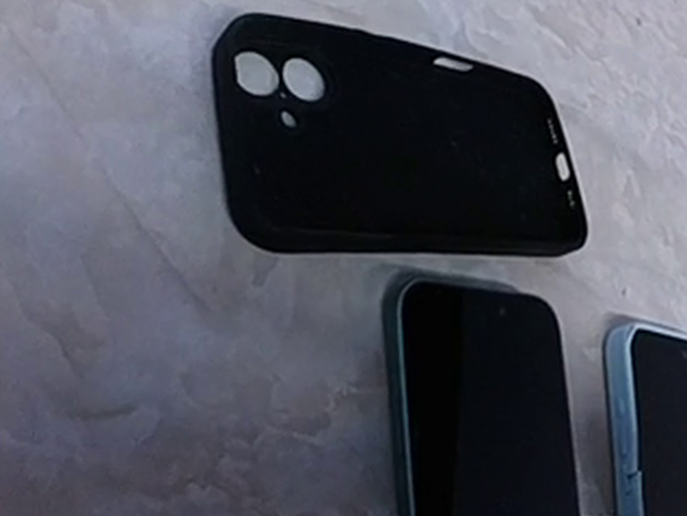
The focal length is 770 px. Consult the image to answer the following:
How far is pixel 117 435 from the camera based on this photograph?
0.176 meters

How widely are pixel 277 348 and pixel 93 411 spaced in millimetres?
55

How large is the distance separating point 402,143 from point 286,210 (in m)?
0.057

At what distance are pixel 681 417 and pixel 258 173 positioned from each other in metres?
0.198

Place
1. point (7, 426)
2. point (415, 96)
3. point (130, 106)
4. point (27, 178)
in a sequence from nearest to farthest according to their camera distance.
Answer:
point (7, 426) < point (27, 178) < point (130, 106) < point (415, 96)

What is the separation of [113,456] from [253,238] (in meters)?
0.073

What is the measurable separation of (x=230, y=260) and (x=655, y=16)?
342 millimetres

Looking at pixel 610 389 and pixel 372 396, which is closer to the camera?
pixel 372 396

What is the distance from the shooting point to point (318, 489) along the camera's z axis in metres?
0.201

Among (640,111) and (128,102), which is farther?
(640,111)

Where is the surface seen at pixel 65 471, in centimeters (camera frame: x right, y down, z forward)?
(-6.6, 4.9, 16.6)

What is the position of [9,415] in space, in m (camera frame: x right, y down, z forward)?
(-0.077, 0.035, 0.163)

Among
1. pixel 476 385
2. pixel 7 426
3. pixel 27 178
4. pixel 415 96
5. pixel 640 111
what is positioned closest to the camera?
pixel 7 426

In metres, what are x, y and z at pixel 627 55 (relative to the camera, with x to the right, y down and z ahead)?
(0.152, -0.111, 0.383)

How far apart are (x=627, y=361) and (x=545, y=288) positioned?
44 mm

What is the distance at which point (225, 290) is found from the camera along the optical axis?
0.205 m

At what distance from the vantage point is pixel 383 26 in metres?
0.276

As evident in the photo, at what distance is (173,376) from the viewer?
0.190m

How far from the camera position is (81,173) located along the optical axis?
0.629 ft

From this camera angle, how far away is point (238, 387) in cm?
19.9

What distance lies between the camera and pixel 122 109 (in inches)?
8.04

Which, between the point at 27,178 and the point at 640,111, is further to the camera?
the point at 640,111

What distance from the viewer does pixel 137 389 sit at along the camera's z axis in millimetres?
183
